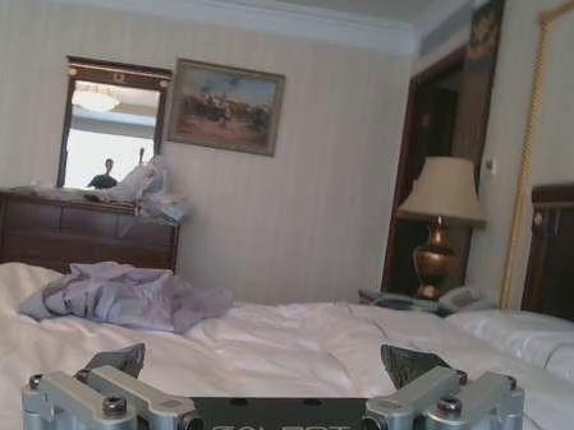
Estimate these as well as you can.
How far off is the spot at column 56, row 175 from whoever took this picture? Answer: 335.7 centimeters.
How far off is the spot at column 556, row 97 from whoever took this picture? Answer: 220.6 centimeters.
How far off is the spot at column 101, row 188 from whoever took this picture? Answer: 338.3 centimeters.
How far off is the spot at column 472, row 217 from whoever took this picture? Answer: 239.9 centimeters.
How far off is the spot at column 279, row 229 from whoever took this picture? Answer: 365.1 centimeters.
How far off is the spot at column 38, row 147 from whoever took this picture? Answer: 335.2 centimeters.
